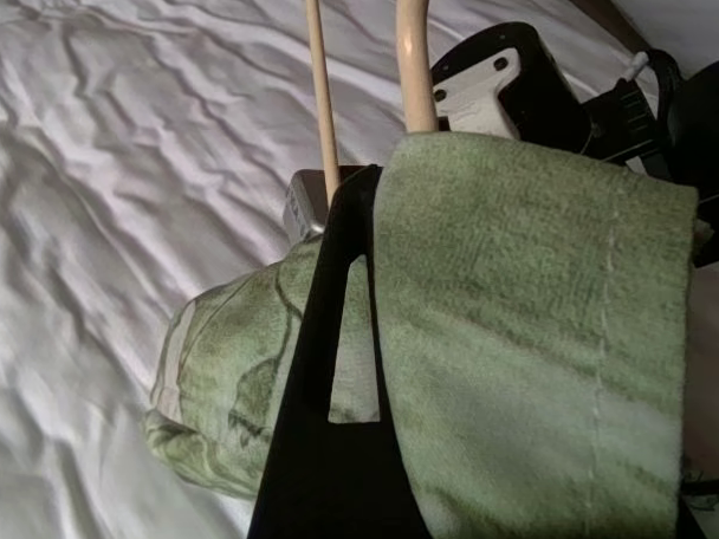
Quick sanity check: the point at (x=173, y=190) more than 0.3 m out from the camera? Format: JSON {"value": true}
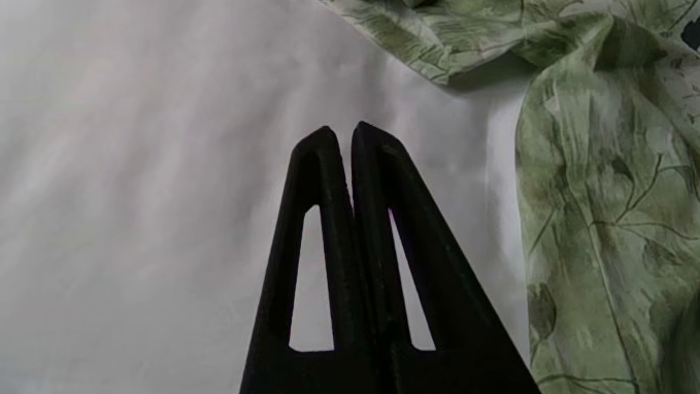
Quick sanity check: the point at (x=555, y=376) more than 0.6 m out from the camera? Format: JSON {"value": false}
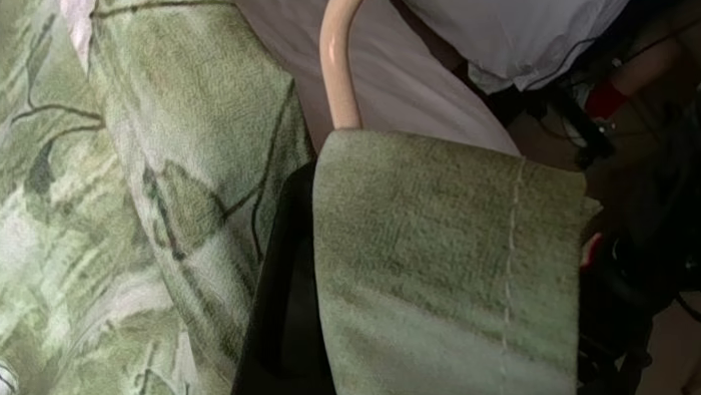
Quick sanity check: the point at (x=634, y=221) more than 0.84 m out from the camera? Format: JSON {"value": false}
